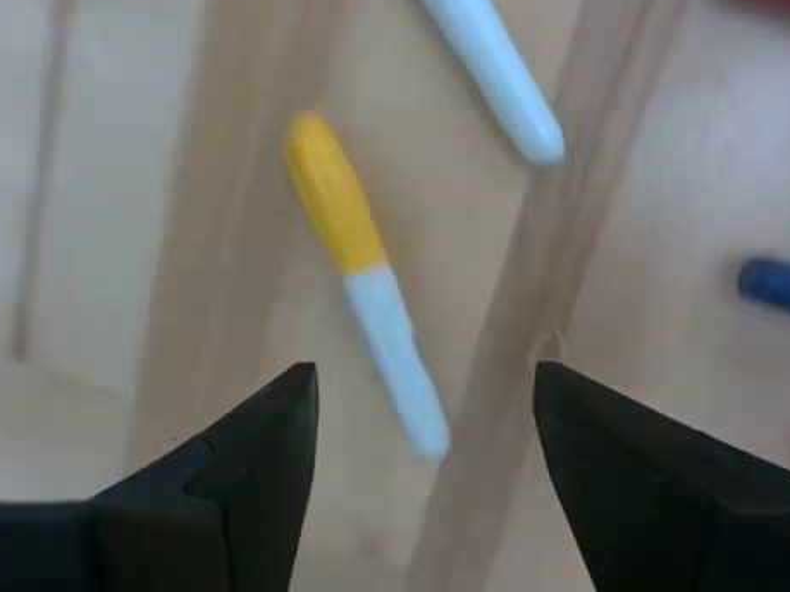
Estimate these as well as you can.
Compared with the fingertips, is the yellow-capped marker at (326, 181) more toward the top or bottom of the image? Top.
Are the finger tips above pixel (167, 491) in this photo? Yes.
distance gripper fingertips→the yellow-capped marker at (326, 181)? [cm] 5.1 cm.
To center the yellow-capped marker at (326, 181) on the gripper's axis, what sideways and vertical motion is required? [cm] Left by 2.1 cm, then up by 3.3 cm.
